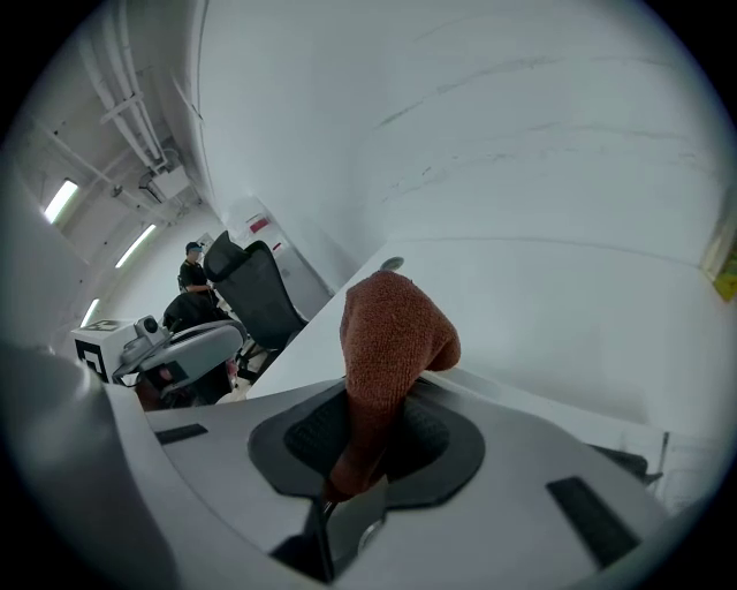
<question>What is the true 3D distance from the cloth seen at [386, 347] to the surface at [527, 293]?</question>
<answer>27 cm</answer>
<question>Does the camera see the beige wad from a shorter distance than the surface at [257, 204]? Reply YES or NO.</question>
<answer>This photo doesn't show any beige wad.</answer>
